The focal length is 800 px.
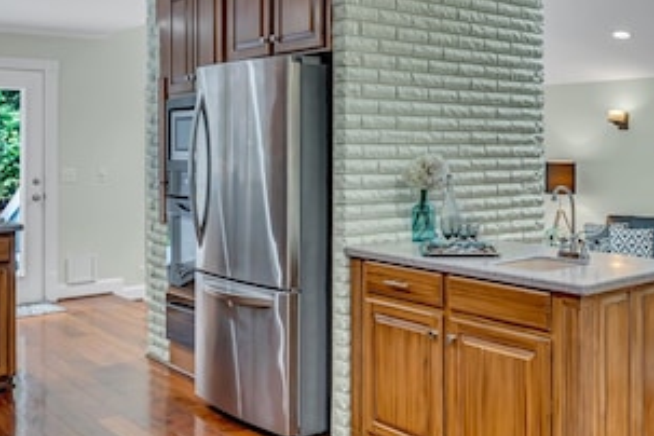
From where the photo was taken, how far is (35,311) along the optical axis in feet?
21.7

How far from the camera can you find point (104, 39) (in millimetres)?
7167

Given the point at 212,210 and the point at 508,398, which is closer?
the point at 508,398

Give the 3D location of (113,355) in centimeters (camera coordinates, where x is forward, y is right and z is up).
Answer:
(531, -137, -87)

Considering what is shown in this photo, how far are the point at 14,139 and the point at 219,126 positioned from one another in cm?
351

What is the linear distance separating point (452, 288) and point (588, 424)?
2.33 ft

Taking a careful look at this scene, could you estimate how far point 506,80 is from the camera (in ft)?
13.7

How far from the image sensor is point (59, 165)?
6.97 meters

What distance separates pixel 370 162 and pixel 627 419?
1.53 meters

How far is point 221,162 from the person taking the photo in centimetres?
395

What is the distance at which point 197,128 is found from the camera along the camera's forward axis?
4104 millimetres

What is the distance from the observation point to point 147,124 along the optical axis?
518 cm

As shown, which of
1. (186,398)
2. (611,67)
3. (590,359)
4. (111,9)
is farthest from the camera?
(611,67)

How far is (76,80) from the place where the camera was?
704 cm

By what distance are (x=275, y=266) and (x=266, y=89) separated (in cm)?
81

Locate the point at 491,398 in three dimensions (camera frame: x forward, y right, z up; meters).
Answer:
(2.95, 0.61, -0.66)

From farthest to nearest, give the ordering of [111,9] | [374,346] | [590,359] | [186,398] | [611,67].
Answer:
[611,67], [111,9], [186,398], [374,346], [590,359]

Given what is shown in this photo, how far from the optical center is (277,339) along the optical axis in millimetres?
3725

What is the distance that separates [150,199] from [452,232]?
2.34 meters

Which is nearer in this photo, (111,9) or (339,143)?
(339,143)

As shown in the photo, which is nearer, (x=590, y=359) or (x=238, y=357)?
(x=590, y=359)

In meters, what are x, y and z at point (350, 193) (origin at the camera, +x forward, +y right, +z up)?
(3.60, 0.11, 0.11)

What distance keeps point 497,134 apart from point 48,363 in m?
3.08
